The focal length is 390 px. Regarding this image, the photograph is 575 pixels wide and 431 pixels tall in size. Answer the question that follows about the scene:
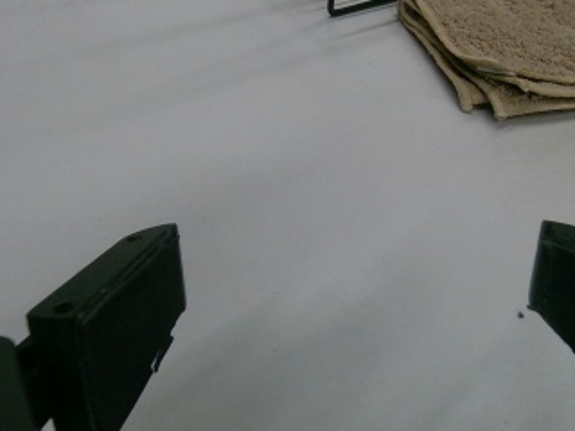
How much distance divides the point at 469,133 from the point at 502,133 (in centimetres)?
1.8

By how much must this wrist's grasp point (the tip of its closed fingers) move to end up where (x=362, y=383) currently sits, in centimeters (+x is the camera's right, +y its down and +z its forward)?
(0.5, 4.4, 0.5)

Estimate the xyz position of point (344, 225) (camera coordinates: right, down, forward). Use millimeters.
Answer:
(23, 4, 155)

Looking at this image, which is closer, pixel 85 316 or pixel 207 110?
pixel 85 316

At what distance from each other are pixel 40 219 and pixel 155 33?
0.471 feet

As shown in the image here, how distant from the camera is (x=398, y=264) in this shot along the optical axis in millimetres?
144

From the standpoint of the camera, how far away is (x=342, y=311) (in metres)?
0.132

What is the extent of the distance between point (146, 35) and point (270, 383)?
216 millimetres

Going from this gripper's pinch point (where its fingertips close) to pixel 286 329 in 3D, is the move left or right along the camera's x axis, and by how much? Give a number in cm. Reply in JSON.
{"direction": "left", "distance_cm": 1.8}

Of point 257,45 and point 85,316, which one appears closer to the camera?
point 85,316

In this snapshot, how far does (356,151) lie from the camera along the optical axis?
0.598ft

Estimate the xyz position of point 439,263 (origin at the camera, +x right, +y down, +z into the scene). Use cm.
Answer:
(5.8, 1.8, 14.5)

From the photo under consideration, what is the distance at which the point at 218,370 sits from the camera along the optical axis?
0.392ft

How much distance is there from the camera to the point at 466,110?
20.5 centimetres

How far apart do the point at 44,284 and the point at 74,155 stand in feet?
0.208

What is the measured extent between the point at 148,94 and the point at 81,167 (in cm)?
5.6

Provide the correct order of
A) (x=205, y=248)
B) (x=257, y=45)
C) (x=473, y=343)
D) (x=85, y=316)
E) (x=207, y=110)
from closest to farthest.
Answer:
(x=85, y=316), (x=473, y=343), (x=205, y=248), (x=207, y=110), (x=257, y=45)

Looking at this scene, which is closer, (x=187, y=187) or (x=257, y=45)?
(x=187, y=187)

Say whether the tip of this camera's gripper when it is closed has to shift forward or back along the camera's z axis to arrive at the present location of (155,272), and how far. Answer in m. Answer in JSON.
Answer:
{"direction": "back", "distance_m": 0.031}

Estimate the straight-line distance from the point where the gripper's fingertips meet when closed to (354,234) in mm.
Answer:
41

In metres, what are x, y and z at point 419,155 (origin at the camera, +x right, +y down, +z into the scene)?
(0.063, -0.029, 0.183)

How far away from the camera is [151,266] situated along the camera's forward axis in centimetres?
8.1

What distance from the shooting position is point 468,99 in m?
0.207

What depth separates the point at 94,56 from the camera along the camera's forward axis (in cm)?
22.3

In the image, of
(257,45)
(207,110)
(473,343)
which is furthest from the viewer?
(257,45)

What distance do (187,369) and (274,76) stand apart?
16.0 cm

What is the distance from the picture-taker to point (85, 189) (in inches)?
6.40
